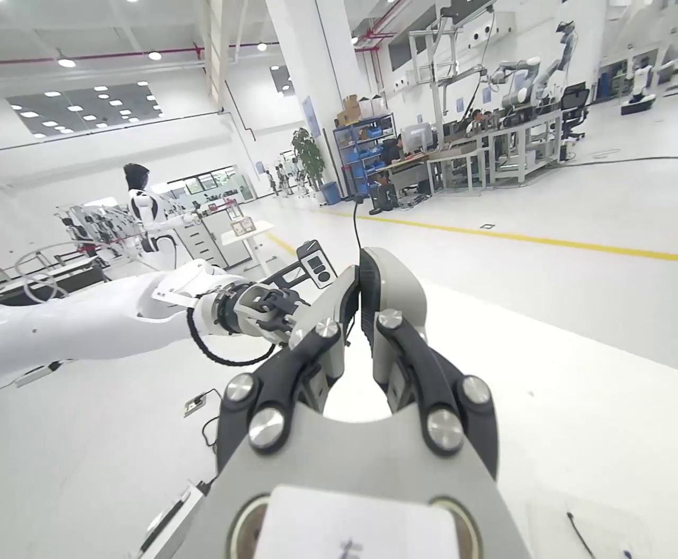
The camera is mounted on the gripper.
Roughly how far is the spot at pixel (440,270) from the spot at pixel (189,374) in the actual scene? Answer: Approximately 7.1 feet
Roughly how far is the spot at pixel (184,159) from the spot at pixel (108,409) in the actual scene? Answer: Approximately 22.0 feet
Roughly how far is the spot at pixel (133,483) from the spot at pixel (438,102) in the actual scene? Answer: Approximately 17.7 feet
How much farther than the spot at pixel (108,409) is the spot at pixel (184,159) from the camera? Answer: Approximately 15.4 feet
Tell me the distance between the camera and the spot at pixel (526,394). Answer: Approximately 1.3 feet
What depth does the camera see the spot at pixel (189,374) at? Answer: Approximately 5.7 feet
